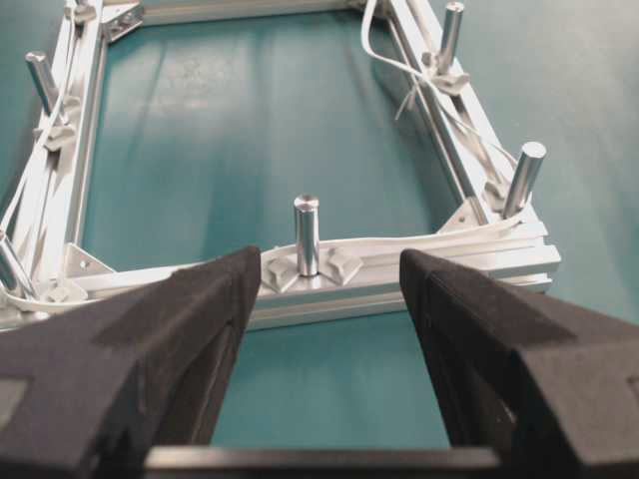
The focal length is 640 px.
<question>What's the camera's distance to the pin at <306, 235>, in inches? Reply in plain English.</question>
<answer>The pin at <306, 235> is at a depth of 12.7 in.</answer>
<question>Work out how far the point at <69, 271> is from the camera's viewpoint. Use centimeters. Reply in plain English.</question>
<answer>In camera coordinates, the point at <69, 271> has a depth of 35.9 cm.</answer>
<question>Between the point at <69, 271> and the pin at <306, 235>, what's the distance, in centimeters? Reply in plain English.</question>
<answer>The distance from the point at <69, 271> to the pin at <306, 235> is 14.0 cm.</answer>
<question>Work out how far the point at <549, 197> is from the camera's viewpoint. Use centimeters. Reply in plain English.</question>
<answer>Relative to the camera, the point at <549, 197> sits at a depth of 42.7 cm.</answer>
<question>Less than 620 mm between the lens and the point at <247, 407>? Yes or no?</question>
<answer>Yes.</answer>
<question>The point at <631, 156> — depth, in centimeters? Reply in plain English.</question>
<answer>The distance from the camera to the point at <631, 156> is 45.3 cm.</answer>
